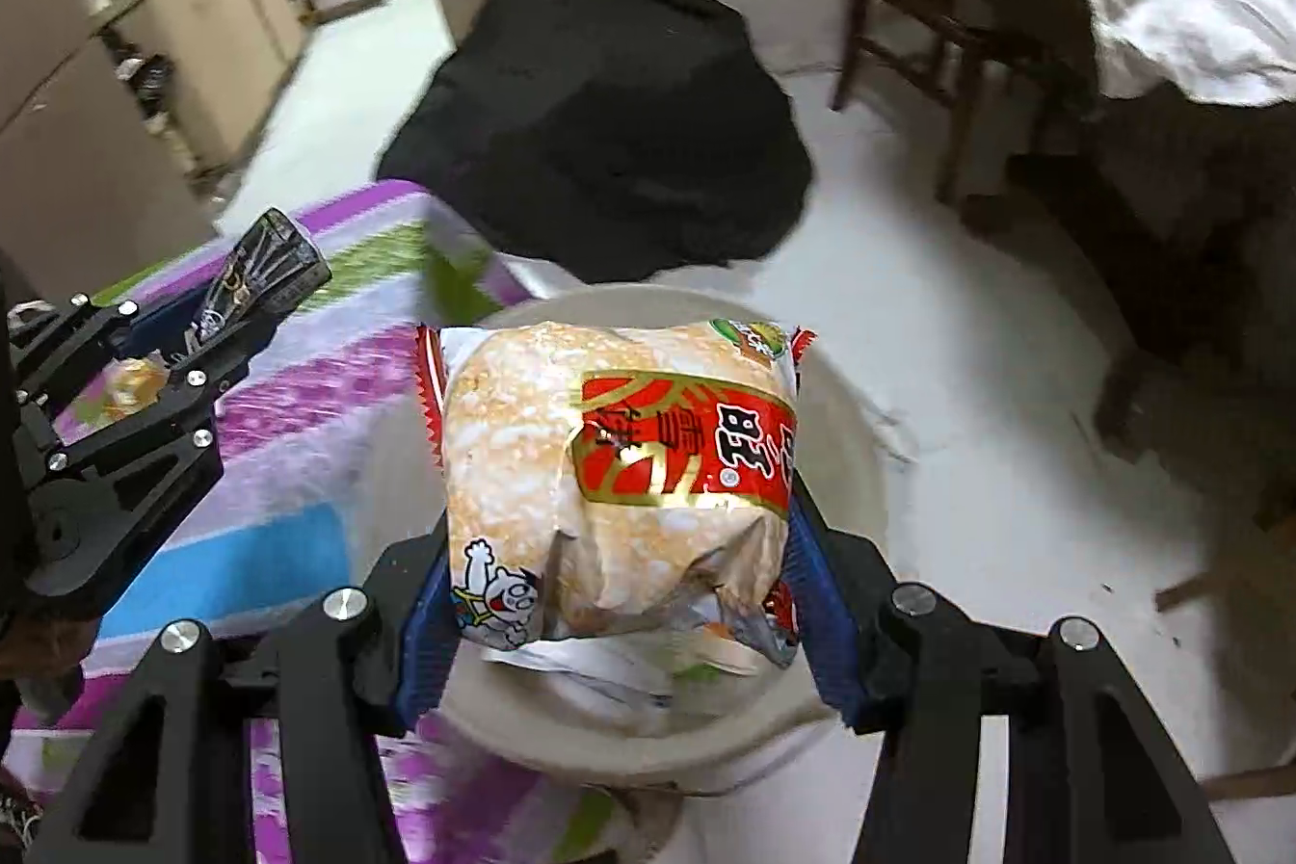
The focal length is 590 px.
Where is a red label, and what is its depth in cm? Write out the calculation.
Position in the image: (661, 437)
Endpoints: (678, 505), (688, 375)
Span in the image = √((688 − 678)² + (505 − 375)²) = 130 px
Real span ≈ 2.2 cm
Depth = focal length × real span ÷ span in the image = 590 × 2.2 ÷ 130 = 10.0 cm
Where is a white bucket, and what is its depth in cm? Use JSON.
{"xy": [687, 763], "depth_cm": 17.4}
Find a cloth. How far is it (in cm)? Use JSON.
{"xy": [270, 541], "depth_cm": 30.1}
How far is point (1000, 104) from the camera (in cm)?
133.5
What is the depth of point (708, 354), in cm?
10.4
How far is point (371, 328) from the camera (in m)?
0.391
